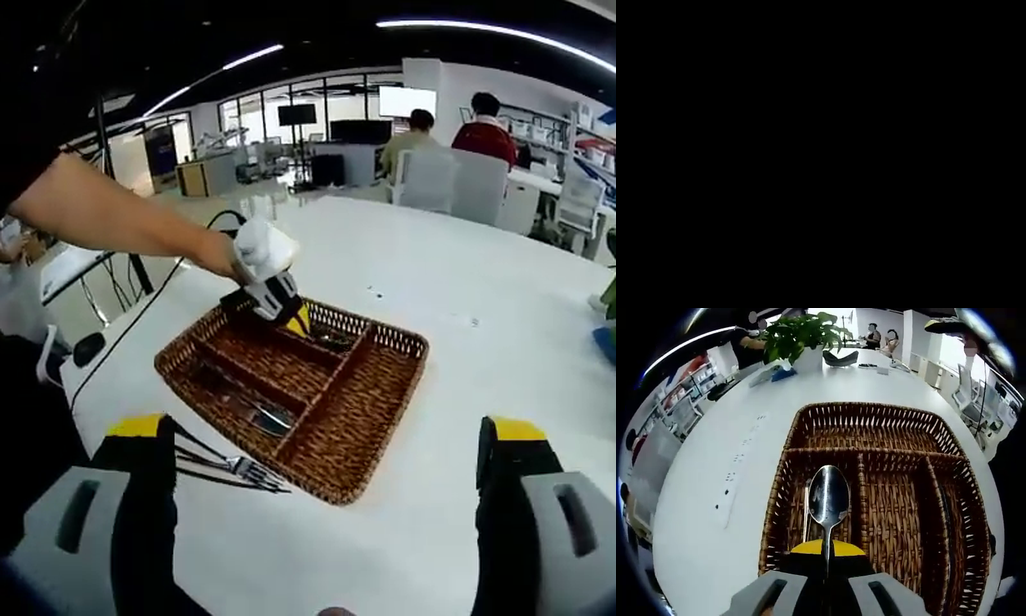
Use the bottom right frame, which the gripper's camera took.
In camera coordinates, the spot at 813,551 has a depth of 8.2 centimetres.
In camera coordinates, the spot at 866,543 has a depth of 10.8 centimetres.
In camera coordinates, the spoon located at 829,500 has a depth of 12.0 centimetres.
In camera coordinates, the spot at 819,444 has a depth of 19.9 centimetres.
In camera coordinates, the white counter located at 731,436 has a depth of 27.0 centimetres.
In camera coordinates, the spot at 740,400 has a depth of 40.9 centimetres.
